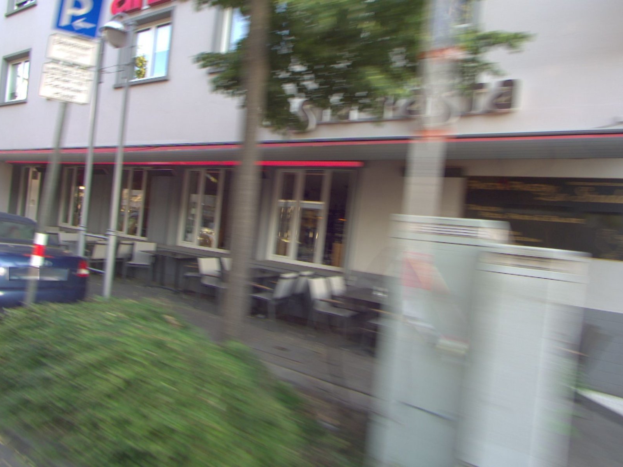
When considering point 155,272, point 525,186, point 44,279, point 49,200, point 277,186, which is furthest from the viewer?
point 49,200

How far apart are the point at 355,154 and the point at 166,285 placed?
19.2ft

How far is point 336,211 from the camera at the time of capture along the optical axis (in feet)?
47.1

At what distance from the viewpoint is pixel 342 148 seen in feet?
15.2

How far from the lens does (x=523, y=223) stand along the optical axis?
5419 millimetres

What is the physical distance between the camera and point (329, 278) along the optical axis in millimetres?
6634

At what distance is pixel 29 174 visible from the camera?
41.6ft

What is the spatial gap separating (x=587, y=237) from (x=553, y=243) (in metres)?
0.36

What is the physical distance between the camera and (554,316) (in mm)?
1809

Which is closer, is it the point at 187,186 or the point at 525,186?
the point at 525,186

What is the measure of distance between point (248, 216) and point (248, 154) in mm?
513

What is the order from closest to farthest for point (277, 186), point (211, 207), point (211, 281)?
point (211, 281), point (277, 186), point (211, 207)

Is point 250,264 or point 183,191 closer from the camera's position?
point 250,264

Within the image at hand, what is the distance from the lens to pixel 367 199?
651 cm

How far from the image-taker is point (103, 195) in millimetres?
9924

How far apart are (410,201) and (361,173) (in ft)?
3.13

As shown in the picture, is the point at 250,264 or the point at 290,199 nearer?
the point at 250,264

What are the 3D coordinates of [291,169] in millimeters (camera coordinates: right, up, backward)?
(-402, 1180, -7402)

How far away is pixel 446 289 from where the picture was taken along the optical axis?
215cm

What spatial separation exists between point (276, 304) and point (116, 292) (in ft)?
10.3

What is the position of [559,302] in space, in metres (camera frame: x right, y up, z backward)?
(1.14, -0.31, -1.81)

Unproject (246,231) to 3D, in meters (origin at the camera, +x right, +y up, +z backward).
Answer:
(-0.57, 0.02, -3.36)

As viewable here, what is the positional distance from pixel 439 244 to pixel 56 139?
497 inches
